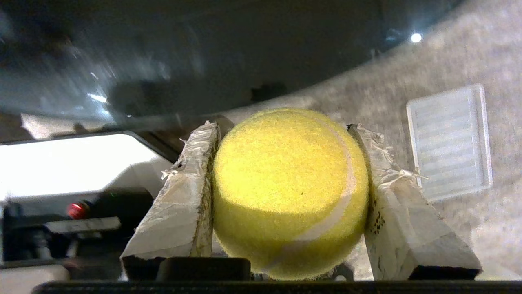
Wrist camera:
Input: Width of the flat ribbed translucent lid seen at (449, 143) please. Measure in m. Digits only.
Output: 0.194
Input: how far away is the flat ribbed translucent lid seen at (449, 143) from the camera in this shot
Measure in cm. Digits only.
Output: 65.2
